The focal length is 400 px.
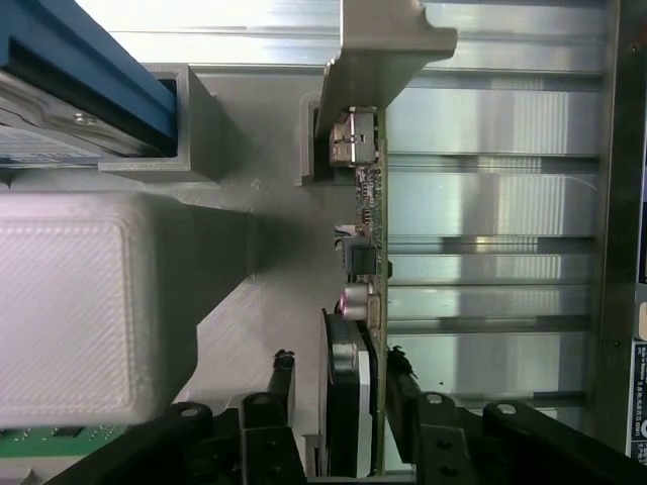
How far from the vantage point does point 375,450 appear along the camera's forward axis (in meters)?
0.114

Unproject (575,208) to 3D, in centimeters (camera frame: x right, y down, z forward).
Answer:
(12.5, -1.9, 19.5)

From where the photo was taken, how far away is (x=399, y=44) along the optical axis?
0.064 meters

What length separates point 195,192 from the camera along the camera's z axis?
0.183m

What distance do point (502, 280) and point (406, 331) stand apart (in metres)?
0.054

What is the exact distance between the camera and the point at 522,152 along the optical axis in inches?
7.57

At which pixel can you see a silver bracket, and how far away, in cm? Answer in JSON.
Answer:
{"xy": [389, 50], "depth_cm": 6.4}

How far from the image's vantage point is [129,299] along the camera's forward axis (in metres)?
0.045

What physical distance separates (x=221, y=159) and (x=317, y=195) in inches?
1.84

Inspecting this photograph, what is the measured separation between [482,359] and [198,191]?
0.529 ft

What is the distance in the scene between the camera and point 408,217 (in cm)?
19.3

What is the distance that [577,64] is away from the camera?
19.0 cm

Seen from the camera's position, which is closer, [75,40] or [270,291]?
[75,40]

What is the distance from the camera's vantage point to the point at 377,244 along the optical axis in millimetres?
110

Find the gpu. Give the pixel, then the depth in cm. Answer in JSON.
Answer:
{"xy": [374, 201], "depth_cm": 11.0}

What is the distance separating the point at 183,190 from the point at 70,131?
2.95 inches

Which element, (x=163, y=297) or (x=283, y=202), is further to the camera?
(x=283, y=202)

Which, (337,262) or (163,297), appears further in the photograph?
(337,262)

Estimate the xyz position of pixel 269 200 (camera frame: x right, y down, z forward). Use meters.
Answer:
(-0.025, -0.022, 0.185)
